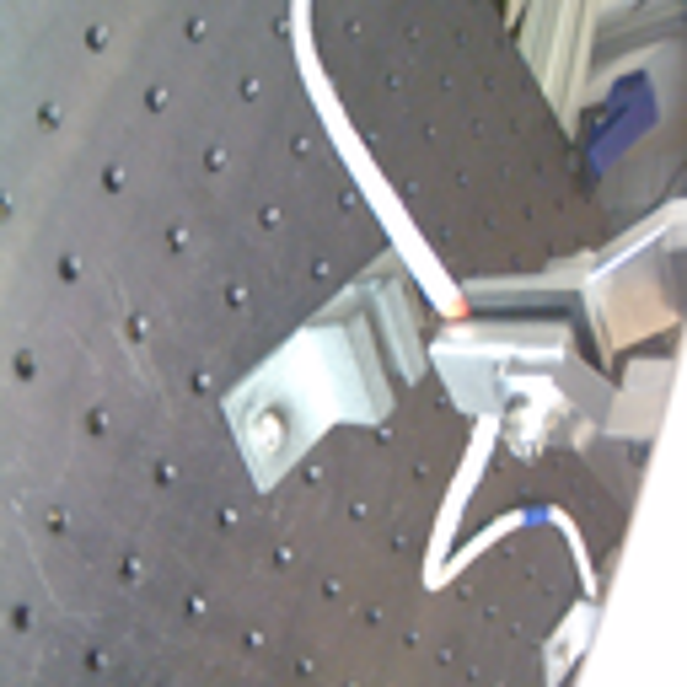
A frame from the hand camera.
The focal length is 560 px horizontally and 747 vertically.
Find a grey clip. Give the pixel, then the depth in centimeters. (319, 389), 20.2 centimetres
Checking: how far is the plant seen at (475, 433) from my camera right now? Not visible.
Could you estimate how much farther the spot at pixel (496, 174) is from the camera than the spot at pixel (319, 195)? ~6.6 centimetres.
